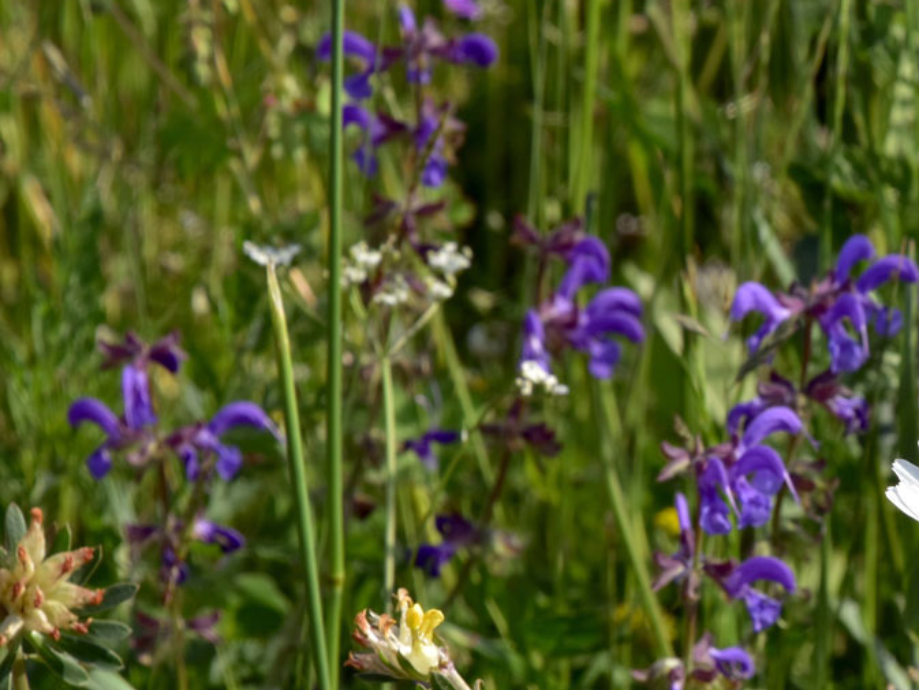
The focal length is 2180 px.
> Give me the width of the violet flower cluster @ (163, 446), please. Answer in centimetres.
3.6 cm.
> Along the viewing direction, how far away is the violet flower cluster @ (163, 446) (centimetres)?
43.4 cm.
